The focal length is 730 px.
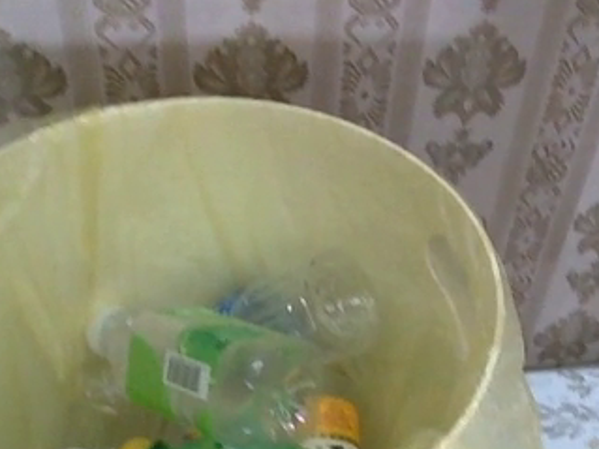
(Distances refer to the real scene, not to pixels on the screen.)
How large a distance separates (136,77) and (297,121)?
0.103 m

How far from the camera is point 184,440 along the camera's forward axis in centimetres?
42.0

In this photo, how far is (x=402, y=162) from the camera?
0.381 metres

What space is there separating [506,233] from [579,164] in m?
0.078

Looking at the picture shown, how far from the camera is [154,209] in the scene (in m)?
0.439

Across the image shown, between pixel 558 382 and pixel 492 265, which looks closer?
pixel 492 265

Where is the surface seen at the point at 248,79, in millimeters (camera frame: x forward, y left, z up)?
(445, 30, 88)

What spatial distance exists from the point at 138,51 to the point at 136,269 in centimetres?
13.1

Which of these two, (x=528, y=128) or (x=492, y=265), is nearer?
(x=492, y=265)

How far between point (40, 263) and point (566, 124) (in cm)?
34.9

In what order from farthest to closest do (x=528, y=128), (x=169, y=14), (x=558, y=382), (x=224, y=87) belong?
(x=558, y=382), (x=528, y=128), (x=224, y=87), (x=169, y=14)

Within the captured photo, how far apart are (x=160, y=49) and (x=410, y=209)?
172 millimetres

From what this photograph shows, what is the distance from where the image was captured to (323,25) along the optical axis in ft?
1.401

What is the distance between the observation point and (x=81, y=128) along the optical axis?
0.393 m

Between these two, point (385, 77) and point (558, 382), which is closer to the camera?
point (385, 77)

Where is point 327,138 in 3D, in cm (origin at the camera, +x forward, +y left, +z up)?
(40.5, -1.6, 4.8)

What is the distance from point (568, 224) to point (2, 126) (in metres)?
0.406

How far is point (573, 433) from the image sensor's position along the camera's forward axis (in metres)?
0.601

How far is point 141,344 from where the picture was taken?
403mm

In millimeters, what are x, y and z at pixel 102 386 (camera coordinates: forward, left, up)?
(461, 121, -99)

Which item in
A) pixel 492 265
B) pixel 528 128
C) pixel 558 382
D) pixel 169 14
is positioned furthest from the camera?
pixel 558 382

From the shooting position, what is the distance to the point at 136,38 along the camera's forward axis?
1.377ft

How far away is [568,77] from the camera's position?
0.468m
